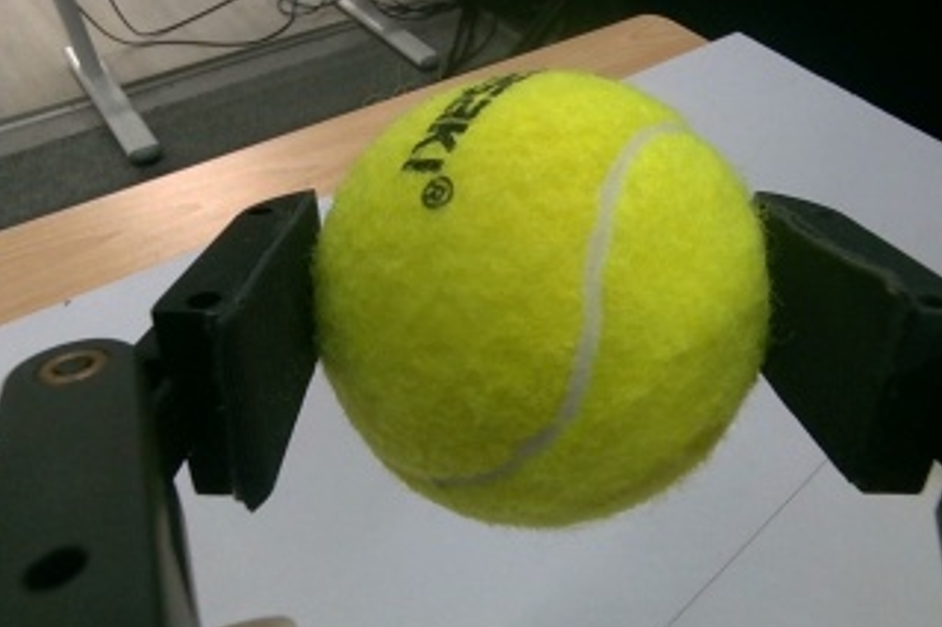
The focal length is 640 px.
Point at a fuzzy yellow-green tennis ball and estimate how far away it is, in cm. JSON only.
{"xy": [540, 275], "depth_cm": 7.8}
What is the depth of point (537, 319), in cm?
7.8
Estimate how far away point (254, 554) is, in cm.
25.5
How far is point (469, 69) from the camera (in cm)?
182.9
